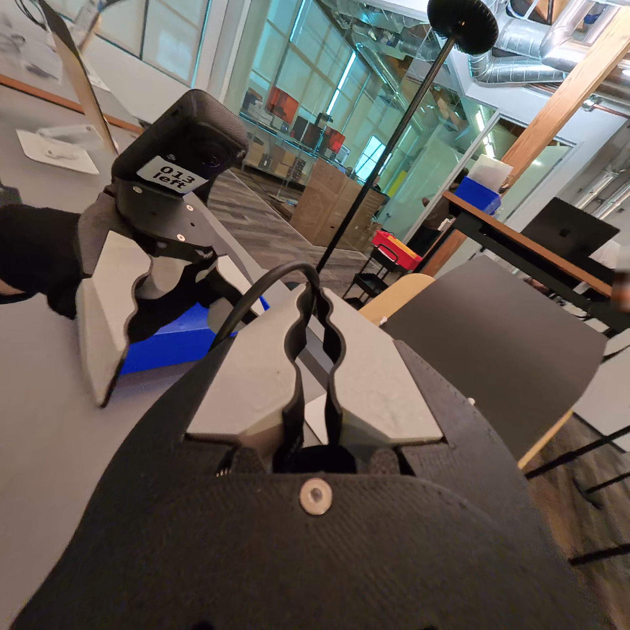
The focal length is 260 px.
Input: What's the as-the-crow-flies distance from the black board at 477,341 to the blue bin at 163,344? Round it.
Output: 53 centimetres
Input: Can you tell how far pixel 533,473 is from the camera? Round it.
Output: 135 centimetres
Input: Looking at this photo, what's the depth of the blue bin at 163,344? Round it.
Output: 41 centimetres
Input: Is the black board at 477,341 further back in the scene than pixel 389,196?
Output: no
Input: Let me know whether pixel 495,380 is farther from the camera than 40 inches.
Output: no
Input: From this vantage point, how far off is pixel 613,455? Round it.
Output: 320 centimetres
